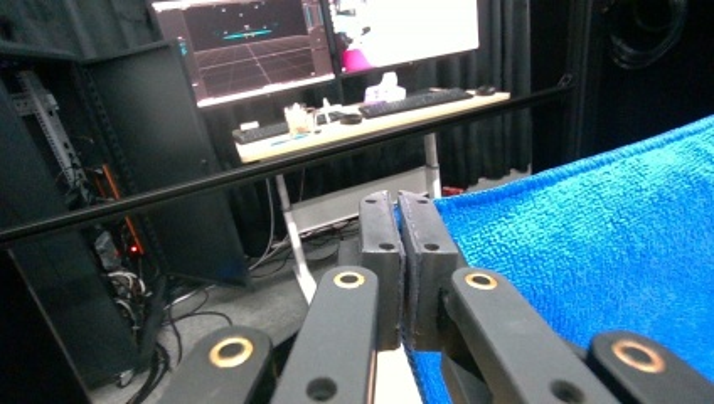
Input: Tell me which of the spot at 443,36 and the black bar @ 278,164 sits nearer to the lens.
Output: black bar @ 278,164
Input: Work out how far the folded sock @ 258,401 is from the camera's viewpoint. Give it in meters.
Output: Not in view
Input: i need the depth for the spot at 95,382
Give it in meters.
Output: 1.23
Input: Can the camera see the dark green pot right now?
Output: No
